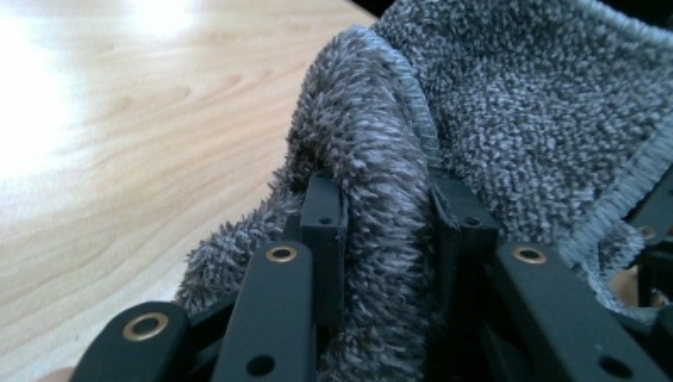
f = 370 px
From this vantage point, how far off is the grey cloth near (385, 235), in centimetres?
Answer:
Around 8.6 centimetres
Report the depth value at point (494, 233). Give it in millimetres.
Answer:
Around 75 millimetres
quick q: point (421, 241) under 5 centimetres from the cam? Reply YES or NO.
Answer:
NO
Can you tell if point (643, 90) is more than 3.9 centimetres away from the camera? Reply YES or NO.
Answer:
YES
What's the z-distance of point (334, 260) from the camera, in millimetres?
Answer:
Around 79 millimetres
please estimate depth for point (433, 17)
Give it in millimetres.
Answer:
Around 120 millimetres
